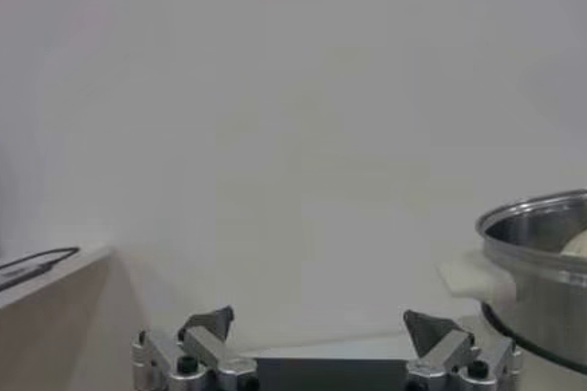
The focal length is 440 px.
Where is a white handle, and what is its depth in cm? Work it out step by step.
Pixel: (476, 280)
Endpoints: (441, 276), (511, 276)
Apparent size = 511 - 441 = 70 px
Actual size ≈ 5.0 cm
Depth = focal length · actual size / apparent size = 440 · 5.0 / 70 = 31.4 cm
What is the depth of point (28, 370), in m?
0.759
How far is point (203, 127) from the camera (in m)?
0.674
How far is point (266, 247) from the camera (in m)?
0.690
